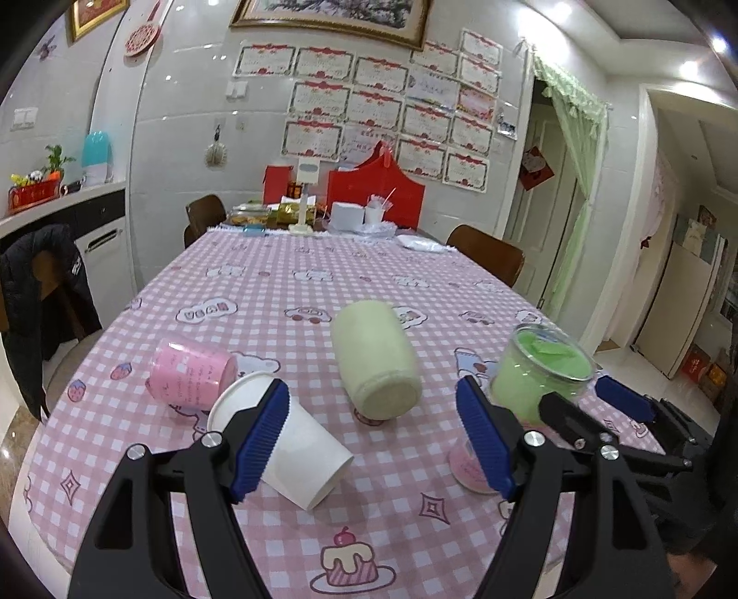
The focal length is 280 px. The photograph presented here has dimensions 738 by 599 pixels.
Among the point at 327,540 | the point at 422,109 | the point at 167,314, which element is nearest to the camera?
the point at 327,540

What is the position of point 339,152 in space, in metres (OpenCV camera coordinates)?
(-0.147, -0.728, 1.185)

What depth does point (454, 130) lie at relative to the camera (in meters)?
1.23

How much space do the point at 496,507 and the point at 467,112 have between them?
5.337ft

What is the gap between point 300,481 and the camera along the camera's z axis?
0.14m

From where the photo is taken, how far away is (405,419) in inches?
10.36

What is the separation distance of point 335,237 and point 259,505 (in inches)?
30.53

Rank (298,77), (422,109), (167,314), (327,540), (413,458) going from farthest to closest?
(422,109), (298,77), (167,314), (413,458), (327,540)

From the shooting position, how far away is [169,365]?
0.19 metres

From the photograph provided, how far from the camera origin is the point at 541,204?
1.96 m

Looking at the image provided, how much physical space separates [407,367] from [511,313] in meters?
0.42

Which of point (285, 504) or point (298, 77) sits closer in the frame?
point (285, 504)

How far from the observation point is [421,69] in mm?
1035

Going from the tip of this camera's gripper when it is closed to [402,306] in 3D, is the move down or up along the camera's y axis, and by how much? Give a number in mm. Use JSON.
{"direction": "up", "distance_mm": 38}

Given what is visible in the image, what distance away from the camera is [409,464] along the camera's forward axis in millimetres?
214

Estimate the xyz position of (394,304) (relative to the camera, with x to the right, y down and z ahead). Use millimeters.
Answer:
(41, -6, 492)

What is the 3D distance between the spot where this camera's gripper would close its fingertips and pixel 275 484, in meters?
0.10

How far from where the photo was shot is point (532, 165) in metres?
1.92

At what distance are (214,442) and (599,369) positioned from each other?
0.58 meters

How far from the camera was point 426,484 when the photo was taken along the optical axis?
0.20m

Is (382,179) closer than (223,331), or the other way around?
(223,331)

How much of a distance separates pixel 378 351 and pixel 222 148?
1307mm

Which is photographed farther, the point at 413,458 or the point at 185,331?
the point at 185,331

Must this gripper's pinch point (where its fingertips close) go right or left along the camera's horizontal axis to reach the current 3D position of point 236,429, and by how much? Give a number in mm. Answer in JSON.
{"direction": "left", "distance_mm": 40}

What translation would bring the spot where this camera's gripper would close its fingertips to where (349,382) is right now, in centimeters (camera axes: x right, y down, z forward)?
(-1.9, 3.1, 11.4)

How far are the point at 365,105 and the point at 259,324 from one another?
1.23 m

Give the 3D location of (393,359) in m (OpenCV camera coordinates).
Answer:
(0.019, 0.043, 0.239)
